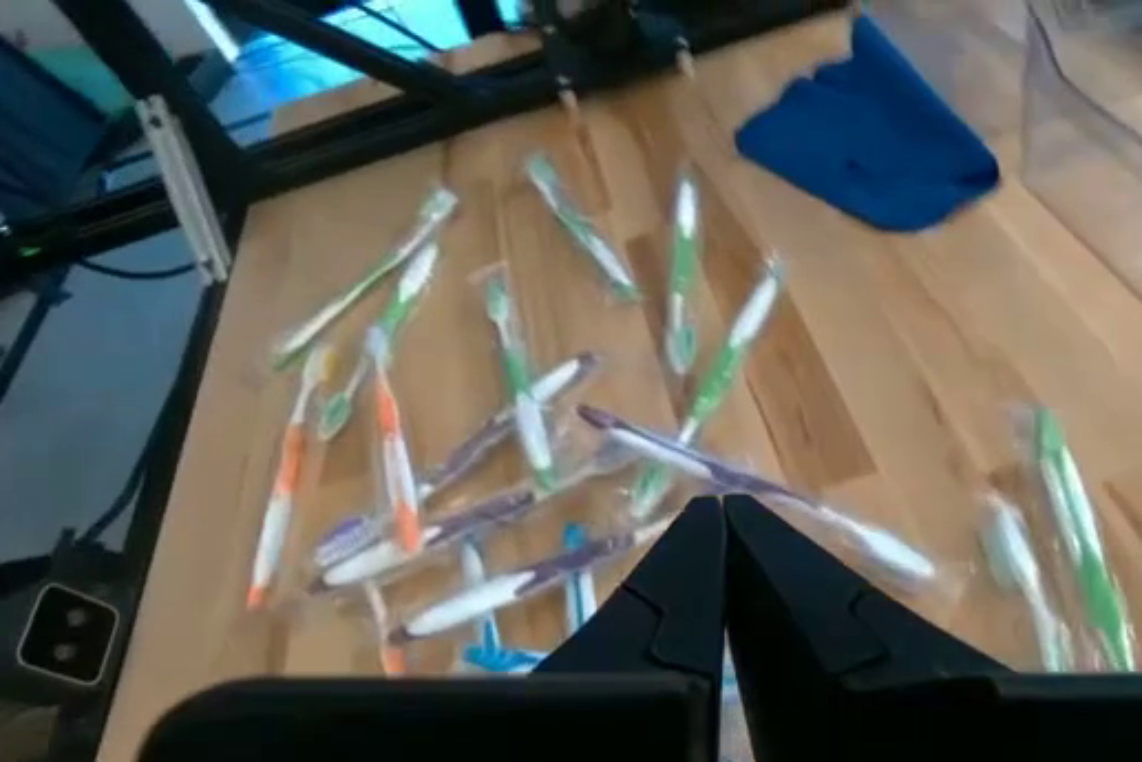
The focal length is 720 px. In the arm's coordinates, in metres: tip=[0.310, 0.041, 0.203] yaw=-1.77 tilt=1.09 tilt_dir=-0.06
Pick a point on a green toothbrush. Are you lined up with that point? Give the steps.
Green toothbrush: at (657, 478)
Going straight down, the gripper lands: below the picture
Offset right in the picture ≈ -0.064 m
Offset up in the picture ≈ 0.139 m
Picture right, in the arm's axes = (cos(yaw), sin(yaw)) = (cos(-1.77), sin(-1.77)) = (-0.198, -0.980)
Picture up, in the arm's axes = (-sin(yaw), cos(yaw)) = (0.980, -0.198)
Move = offset right * picture right + offset up * picture up = -0.064 * (-0.198, -0.980) + 0.139 * (0.980, -0.198) = (0.149, 0.035) m
New position = tip + move = (0.310, 0.041) + (0.149, 0.035) = (0.459, 0.076) m
Distance to move = sqrt(0.149^2 + 0.035^2) = 0.153 m
Lined up (within 0.02 m)? 0.153 >= 0.02, so no
